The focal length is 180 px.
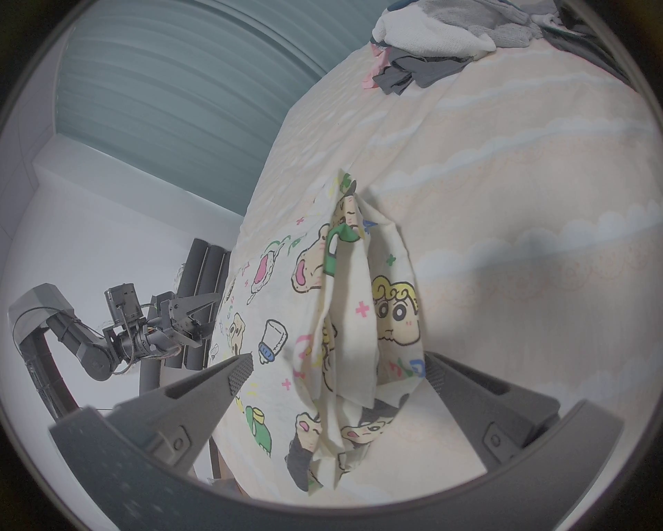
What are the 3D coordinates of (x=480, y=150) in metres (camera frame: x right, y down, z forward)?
(0.107, -0.083, 0.091)

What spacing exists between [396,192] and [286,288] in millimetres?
112

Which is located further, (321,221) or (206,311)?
(206,311)

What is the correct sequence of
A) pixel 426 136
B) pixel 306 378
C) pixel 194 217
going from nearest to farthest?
pixel 306 378 < pixel 426 136 < pixel 194 217

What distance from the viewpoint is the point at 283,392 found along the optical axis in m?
0.10

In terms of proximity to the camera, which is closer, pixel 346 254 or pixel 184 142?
pixel 346 254

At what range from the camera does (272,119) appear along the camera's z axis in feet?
3.48

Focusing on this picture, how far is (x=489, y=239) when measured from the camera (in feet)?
0.26

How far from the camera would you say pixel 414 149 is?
5.26 inches

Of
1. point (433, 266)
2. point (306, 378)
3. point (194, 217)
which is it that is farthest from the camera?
point (194, 217)

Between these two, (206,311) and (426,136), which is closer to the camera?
(426,136)

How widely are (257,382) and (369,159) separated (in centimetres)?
23.0

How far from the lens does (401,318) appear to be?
0.10m

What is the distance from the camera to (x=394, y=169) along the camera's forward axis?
14.3 cm

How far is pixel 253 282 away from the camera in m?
0.16

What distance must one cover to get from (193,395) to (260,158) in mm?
1736

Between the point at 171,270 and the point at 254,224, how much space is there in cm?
165.4

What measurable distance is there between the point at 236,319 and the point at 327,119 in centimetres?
40.8

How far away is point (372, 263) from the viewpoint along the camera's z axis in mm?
119

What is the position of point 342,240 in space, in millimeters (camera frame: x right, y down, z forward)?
(6, -13, 91)

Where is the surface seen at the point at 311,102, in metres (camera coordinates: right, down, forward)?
(-0.075, -0.618, 0.531)

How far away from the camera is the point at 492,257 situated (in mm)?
76

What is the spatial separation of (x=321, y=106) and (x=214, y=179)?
157.6 cm
